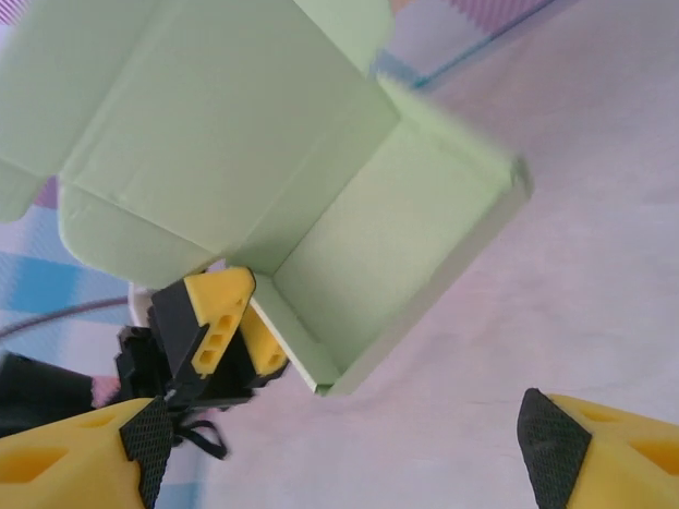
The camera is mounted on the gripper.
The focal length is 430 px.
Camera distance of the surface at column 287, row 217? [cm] 27.6
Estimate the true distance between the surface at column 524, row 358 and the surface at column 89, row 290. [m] 0.695
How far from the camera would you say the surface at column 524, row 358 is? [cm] 31.0
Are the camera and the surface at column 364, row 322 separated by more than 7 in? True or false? true
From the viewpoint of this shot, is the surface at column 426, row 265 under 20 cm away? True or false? false
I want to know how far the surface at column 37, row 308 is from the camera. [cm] 67.3
